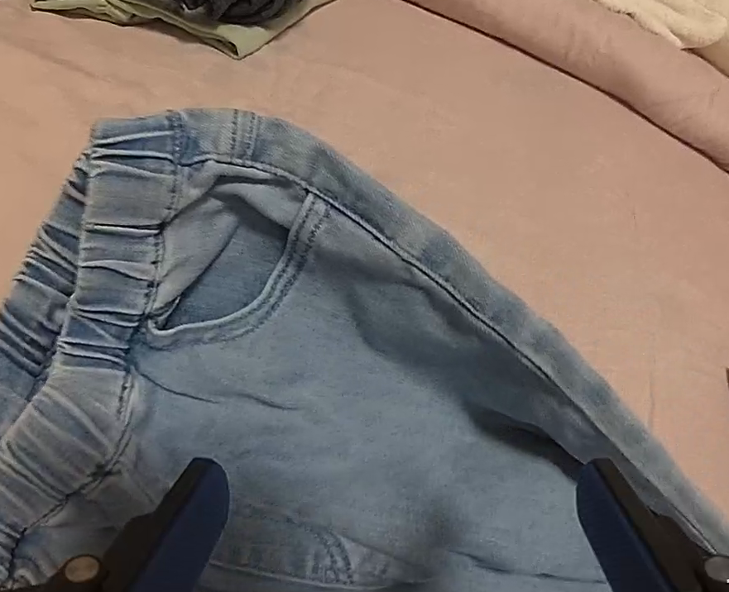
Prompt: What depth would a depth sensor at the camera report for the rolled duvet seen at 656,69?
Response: Depth: 46.2 centimetres.

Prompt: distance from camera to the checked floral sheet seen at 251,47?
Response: I can't answer that: there isn't a checked floral sheet in the photo.

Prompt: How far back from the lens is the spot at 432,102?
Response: It's about 37.3 centimetres away.

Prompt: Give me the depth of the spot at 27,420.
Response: The depth is 13.6 centimetres.

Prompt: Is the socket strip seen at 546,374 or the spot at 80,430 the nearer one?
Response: I don't see any socket strip in this image.

